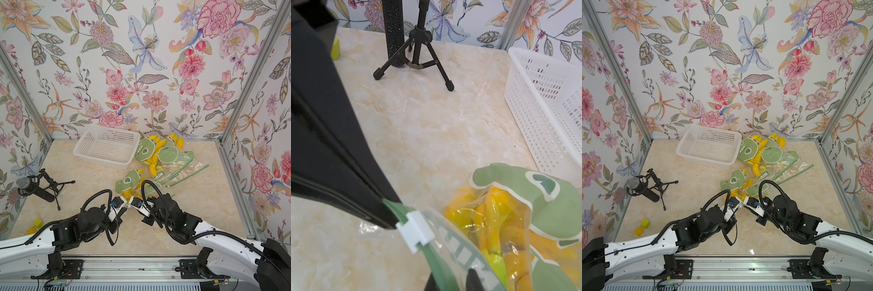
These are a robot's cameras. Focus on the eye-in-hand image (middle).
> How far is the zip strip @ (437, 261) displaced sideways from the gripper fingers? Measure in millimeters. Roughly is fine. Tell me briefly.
9 millimetres left or so.
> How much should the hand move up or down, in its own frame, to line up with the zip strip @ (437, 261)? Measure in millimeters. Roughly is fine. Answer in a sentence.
That's 19 millimetres up, gripper frame.
